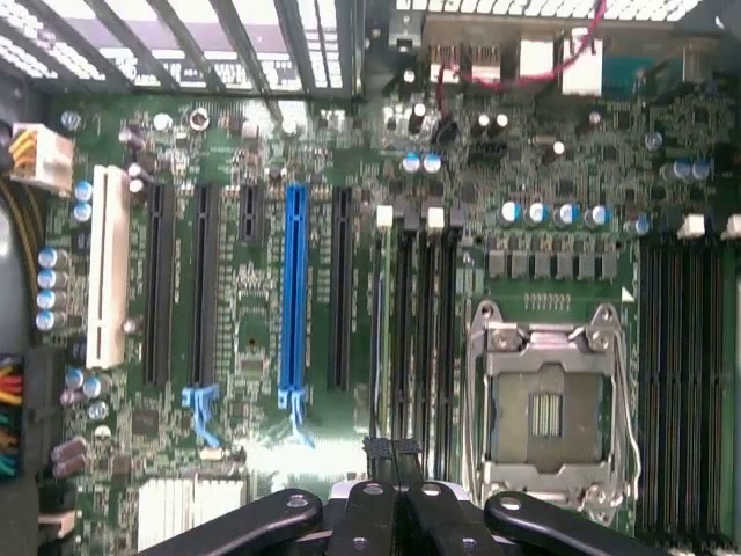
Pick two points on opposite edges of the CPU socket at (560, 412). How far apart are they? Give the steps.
Real size: about 7.7 cm
Edges: (465, 409), (629, 415)
Apparent size = sqrt((629 - 465)^2 + (415 - 409)^2) = 164 px
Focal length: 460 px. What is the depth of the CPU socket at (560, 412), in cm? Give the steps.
Depth = focal length * real size / apparent size = 460 * 7.7 / 164 = 21.6 cm
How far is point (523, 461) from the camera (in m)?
0.207
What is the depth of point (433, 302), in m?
0.209
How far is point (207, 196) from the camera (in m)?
0.199
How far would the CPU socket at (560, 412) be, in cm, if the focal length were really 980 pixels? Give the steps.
Depth = focal length * real size / apparent size = 980 * 7.7 / 164 = 46.0 cm
